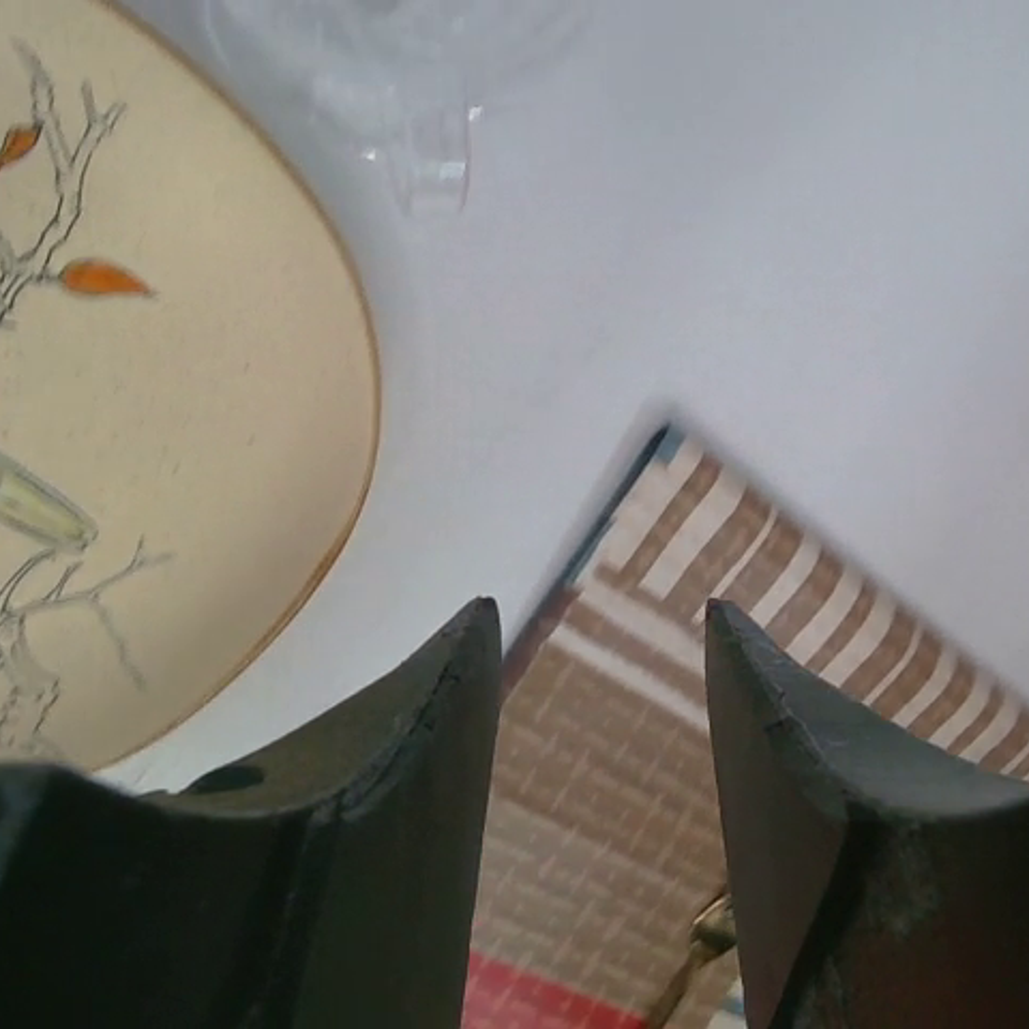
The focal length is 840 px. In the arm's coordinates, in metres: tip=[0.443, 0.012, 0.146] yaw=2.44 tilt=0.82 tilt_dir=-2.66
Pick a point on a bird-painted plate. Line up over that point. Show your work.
Bird-painted plate: at (151, 359)
Spot straight below the gripper: (457, 524)
Offset right in the picture ≈ -0.084 m
Offset up in the picture ≈ 0.051 m
Picture right, in the arm's axes = (cos(yaw), sin(yaw)) = (cos(2.44), sin(2.44)) = (-0.764, 0.645)
Picture up, in the arm's axes = (-sin(yaw), cos(yaw)) = (-0.645, -0.764)
Move = offset right · picture right + offset up · picture up = -0.084 · (-0.764, 0.645) + 0.051 · (-0.645, -0.764) = (0.031, -0.093) m
New position = tip + move = (0.443, 0.012) + (0.031, -0.093) = (0.474, -0.081) m
Length of the move = √(0.031² + (-0.093)²) = 0.098 m
Lined up to begin with (within 0.02 m)? 0.098 ≥ 0.02, so no
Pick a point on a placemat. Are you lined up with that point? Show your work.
Placemat: at (603, 862)
Spot straight below the gripper: (457, 524)
Offset right in the picture ≈ 0.049 m
Offset up in the picture ≈ -0.130 m
Picture right, in the arm's axes = (cos(yaw), sin(yaw)) = (cos(2.44), sin(2.44)) = (-0.764, 0.645)
Picture up, in the arm's axes = (-sin(yaw), cos(yaw)) = (-0.645, -0.764)
Move = offset right · picture right + offset up · picture up = 0.049 · (-0.764, 0.645) + (-0.130) · (-0.645, -0.764) = (0.046, 0.131) m
New position = tip + move = (0.443, 0.012) + (0.046, 0.131) = (0.489, 0.143) m
Length of the move = √(0.046² + 0.131²) = 0.139 m
Lined up (within 0.02 m)? 0.139 ≥ 0.02, so no
